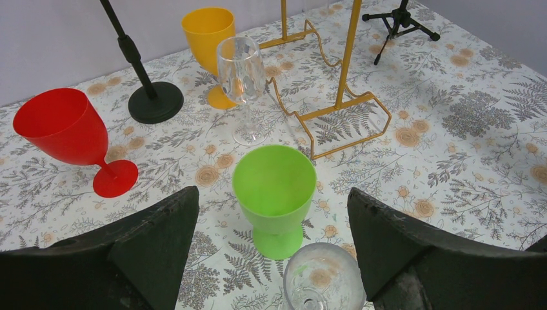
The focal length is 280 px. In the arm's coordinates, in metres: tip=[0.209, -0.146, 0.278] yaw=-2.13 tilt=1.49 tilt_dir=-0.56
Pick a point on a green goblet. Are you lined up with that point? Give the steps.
Green goblet: at (274, 181)
Where the gripper would land if lowered vertically: (278, 289)
Gap right in the image ≈ -0.003 m
Gap up in the image ≈ 0.102 m
Image right, in the arm's axes = (cos(yaw), sin(yaw)) = (cos(-2.13), sin(-2.13)) = (-0.531, -0.848)
Image up, in the arm's axes = (-sin(yaw), cos(yaw)) = (0.848, -0.531)
Move = gap right × image right + gap up × image up = -0.003 × (-0.531, -0.848) + 0.102 × (0.848, -0.531) = (0.088, -0.052) m
Target = tip + move = (0.209, -0.146) + (0.088, -0.052) = (0.297, -0.198) m
Length of the move = √(0.088² + (-0.052)²) = 0.102 m
Lined up (within 0.02 m)? 0.102 ≥ 0.02, so no
